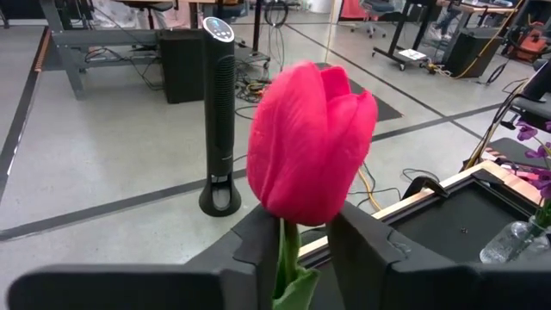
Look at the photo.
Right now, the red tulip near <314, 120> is 45 millimetres from the gripper tips.
